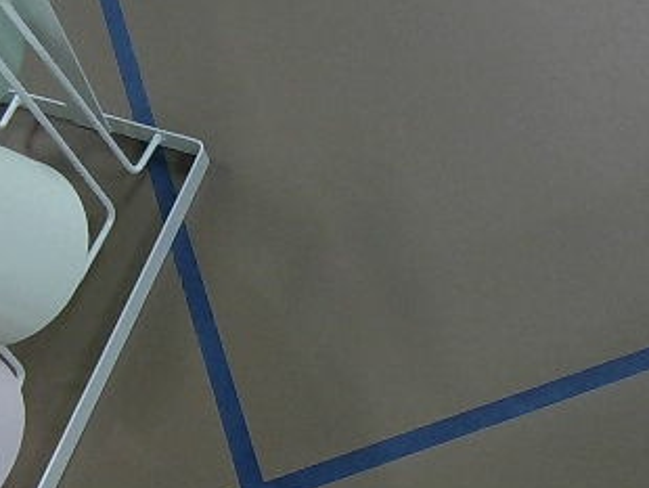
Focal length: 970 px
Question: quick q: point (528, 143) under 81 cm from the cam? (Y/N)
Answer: Y.

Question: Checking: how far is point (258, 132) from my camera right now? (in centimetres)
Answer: Approximately 50.3 cm.

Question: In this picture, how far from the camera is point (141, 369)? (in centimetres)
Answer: 44.8 cm.

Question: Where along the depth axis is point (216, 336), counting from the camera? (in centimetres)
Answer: Around 45.2 cm.

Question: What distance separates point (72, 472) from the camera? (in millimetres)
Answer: Maybe 428 mm.

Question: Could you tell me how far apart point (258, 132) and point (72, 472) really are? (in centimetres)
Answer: That's roughly 18.9 cm.

